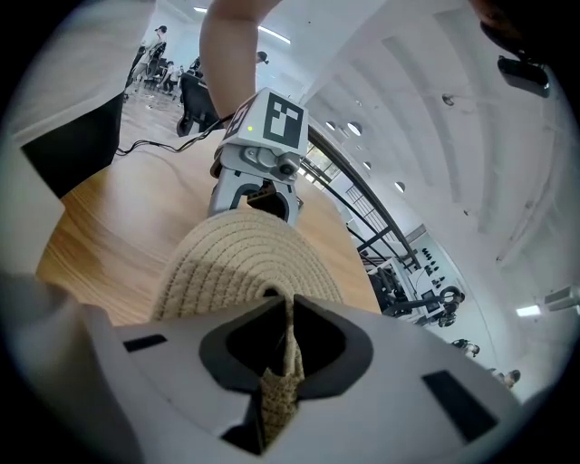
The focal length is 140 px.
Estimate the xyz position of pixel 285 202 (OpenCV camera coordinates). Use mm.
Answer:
(-5, -41, 201)

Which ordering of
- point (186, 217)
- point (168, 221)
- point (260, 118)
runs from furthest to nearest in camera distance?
point (186, 217)
point (168, 221)
point (260, 118)

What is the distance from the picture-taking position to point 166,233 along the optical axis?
0.490ft

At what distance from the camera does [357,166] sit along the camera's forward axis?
7124 millimetres

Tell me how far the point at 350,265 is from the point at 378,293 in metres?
1.01

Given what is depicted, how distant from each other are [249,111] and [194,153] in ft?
0.92

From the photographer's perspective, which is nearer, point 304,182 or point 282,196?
point 282,196

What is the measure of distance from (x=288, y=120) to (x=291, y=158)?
50 millimetres

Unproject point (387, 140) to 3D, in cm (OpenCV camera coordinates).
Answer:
(376.5, -344.4, 399.8)

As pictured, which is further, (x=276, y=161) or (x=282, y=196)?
(x=282, y=196)

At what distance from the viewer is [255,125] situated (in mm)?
126

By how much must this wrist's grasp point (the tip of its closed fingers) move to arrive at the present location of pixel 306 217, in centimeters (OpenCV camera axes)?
(6.8, -9.7, 36.3)

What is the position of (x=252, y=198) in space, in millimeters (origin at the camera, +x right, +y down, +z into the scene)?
(-60, -50, 216)

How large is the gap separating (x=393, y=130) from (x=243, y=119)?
19.149 feet

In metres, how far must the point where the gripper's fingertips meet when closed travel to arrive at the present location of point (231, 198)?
0.11

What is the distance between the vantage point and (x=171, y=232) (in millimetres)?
156

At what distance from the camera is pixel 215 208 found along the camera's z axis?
133 millimetres

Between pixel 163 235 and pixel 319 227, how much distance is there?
0.44m

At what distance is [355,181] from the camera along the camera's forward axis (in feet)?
3.33

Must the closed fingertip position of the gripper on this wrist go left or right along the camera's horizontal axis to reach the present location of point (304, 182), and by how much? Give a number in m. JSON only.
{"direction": "right", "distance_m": 0.100}

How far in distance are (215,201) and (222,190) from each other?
14 mm

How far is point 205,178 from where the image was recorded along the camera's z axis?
0.27 meters

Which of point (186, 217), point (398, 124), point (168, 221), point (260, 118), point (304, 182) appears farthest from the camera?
point (398, 124)

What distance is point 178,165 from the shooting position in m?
0.23

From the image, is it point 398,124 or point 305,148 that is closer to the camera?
point 305,148

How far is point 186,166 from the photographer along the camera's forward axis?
24.8 centimetres
